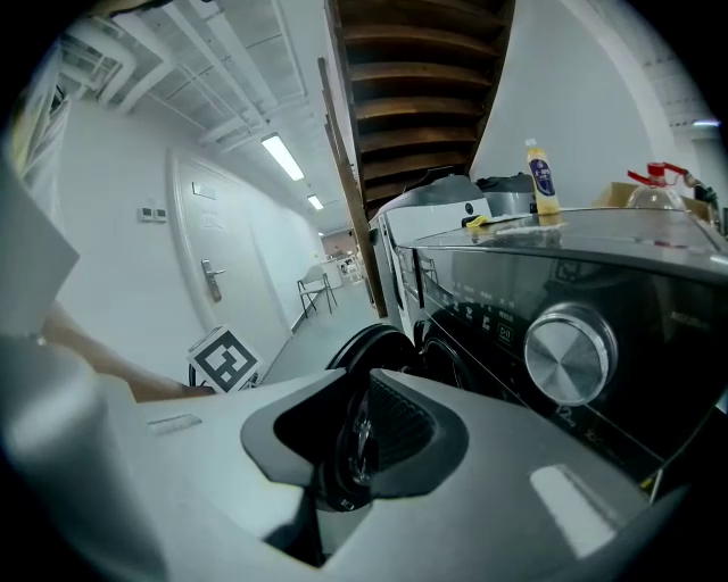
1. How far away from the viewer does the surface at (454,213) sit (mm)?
roughly 628 mm
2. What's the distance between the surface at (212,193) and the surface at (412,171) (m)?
roughly 1.87 m
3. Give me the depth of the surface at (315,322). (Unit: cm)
roughly 247 cm
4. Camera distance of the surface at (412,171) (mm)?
roughly 1364 mm
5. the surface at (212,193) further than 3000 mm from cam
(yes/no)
no
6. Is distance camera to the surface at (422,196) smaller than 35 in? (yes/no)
yes
